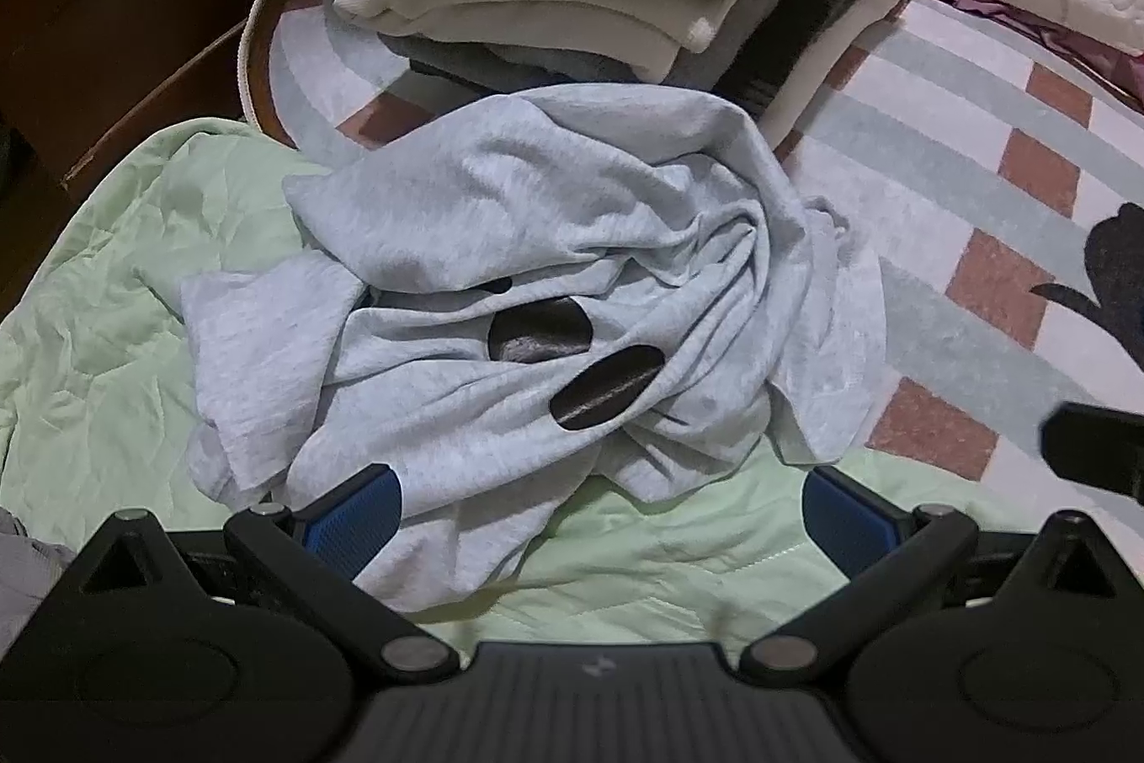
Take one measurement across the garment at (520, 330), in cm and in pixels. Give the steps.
Real size: about 16.2 cm
Opposite edges: (441, 117), (578, 484)
Size in the image = sqrt((578 - 441)^2 + (484 - 117)^2) = 392 px
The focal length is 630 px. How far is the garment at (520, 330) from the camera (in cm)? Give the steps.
Distance = focal length * real size / size in the image = 630 * 16.2 / 392 = 26.0 cm
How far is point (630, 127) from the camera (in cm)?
24.9
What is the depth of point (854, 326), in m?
0.33
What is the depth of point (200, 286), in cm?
25.6
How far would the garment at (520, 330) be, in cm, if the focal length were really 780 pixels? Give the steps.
Distance = focal length * real size / size in the image = 780 * 16.2 / 392 = 32.2 cm
